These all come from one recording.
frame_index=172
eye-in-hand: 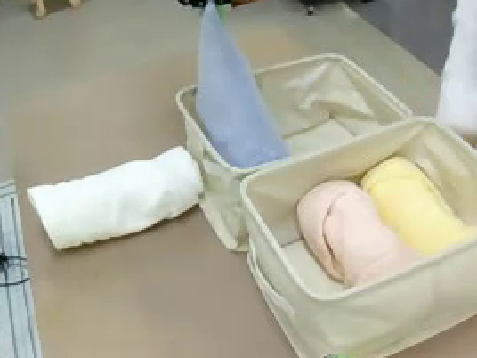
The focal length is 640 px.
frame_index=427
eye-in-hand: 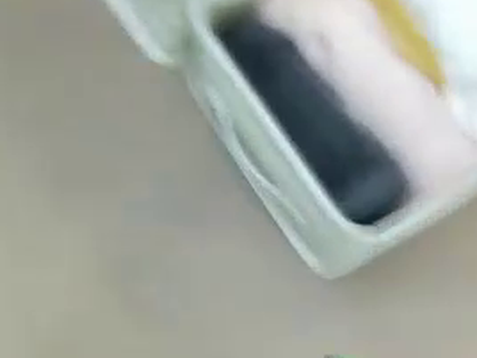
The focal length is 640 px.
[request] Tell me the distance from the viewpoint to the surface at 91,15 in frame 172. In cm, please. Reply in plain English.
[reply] I'd say 363.3 cm.
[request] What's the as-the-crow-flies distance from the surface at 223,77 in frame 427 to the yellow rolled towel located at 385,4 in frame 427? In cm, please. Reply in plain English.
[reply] They're about 16.7 cm apart.
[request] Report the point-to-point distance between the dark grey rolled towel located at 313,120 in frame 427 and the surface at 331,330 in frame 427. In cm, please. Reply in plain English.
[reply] About 18.1 cm apart.
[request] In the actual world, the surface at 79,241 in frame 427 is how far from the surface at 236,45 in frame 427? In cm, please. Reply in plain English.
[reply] Just about 21.2 cm.
